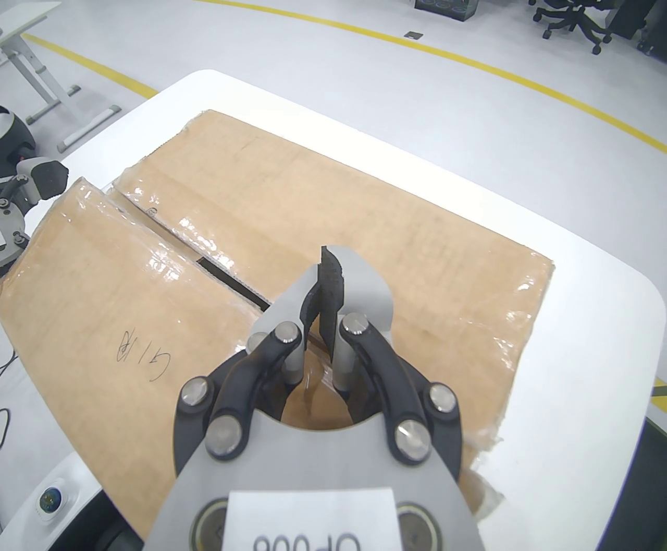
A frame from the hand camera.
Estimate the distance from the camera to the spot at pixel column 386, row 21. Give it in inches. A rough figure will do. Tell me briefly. Close to 74 inches.
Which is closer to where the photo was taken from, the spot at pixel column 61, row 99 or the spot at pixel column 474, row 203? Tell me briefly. That would be the spot at pixel column 474, row 203.
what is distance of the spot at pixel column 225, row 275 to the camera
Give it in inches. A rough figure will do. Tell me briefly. About 6 inches.
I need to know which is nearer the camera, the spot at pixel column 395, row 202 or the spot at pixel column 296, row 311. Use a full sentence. The spot at pixel column 296, row 311 is the nearer one.
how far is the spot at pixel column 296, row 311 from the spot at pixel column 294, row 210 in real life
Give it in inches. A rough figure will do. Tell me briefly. It comes to 4 inches.
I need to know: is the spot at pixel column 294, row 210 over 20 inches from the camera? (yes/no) No.
